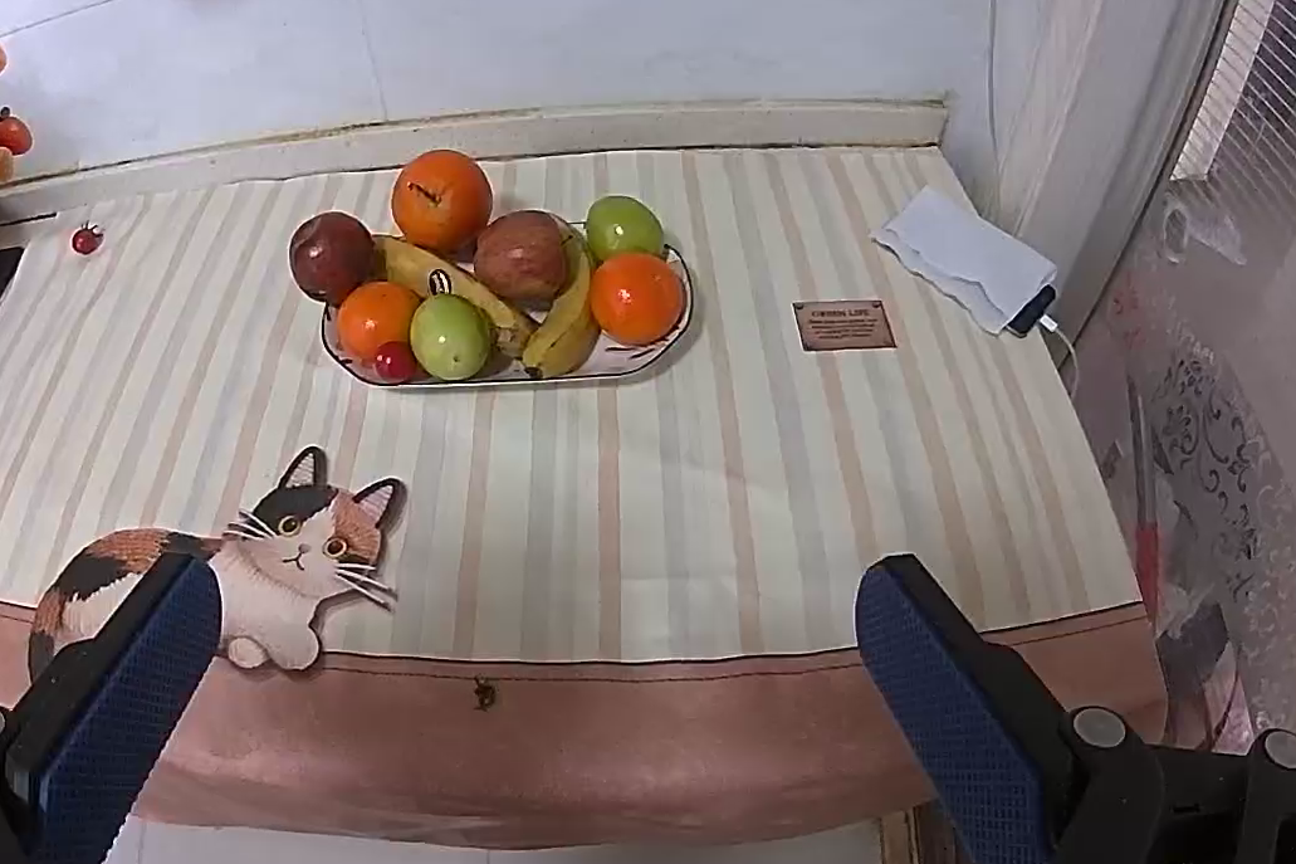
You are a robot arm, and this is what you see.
Along the viewing direction, how far away is the white cloth near (934, 237)? Use a full sentence.
In camera coordinates, the white cloth near (934, 237) has a depth of 0.591 metres.
Along the viewing direction, how far away is the green apple near (446, 332)? Use a full sentence.
In camera coordinates, the green apple near (446, 332) has a depth of 0.510 metres.
How wide is the green apple near (446, 332), so I know how far to open the claw? Use a full sentence.
In reality, the green apple near (446, 332) is 0.055 metres wide.
